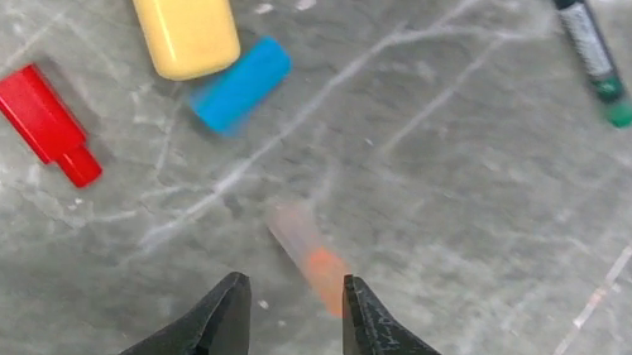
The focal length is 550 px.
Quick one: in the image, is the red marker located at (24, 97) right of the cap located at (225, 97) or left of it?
Left.

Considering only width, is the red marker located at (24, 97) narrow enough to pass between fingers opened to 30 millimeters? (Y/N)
Y.

